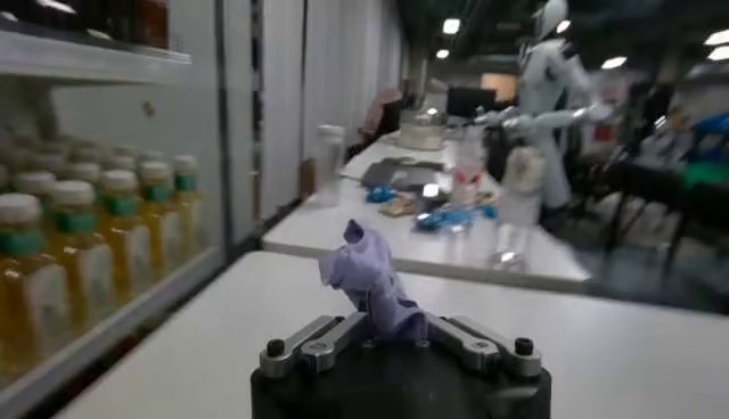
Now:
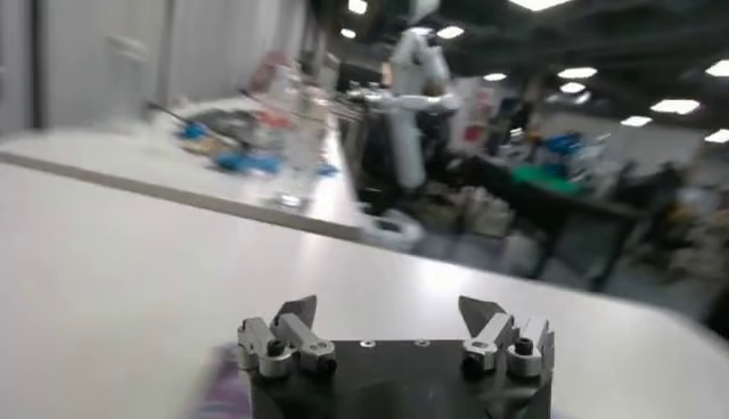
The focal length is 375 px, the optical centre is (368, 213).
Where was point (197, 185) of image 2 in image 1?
[420, 252]
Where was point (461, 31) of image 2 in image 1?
[569, 23]
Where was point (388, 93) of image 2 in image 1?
[525, 115]
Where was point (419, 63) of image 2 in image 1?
[555, 78]
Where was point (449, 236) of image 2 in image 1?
[599, 253]
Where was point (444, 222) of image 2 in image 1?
[589, 237]
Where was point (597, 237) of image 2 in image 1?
out of view
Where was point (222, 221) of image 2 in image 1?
[468, 290]
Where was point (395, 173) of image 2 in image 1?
hidden
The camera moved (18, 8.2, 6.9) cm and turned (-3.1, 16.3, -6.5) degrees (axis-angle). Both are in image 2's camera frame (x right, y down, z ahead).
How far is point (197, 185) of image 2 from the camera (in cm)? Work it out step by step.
Match in image 1: (420, 252)
Lens distortion: small
With the camera's turn undone = (420, 252) rotated by (3.1, -16.3, 6.5) degrees = (309, 231)
Disparity in x = 309 − 197 = 112 px
Pixels from centre = 309 − 368 = -59 px
Depth = (focal length × move right − pixels from centre × move ahead) ÷ disparity = (375 × 18 − (-59) × 6.9) ÷ 112 = (6750 − (-407.1)) ÷ 112 = 7157.1 ÷ 112 = 63.9 cm
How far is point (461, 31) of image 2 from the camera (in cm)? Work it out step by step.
Match in image 1: (569, 23)
Lens distortion: small
With the camera's turn undone = (569, 23) rotated by (3.1, -16.3, 6.5) degrees = (469, 36)
Disparity in x = 469 − 461 = 8 px, too small to triangulate
Depth by eye ≈ 574.6 cm
